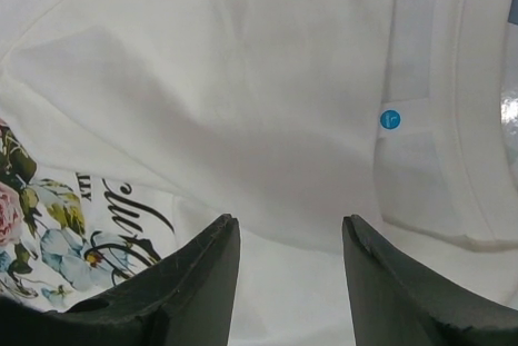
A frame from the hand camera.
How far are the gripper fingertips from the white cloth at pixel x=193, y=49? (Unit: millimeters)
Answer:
100
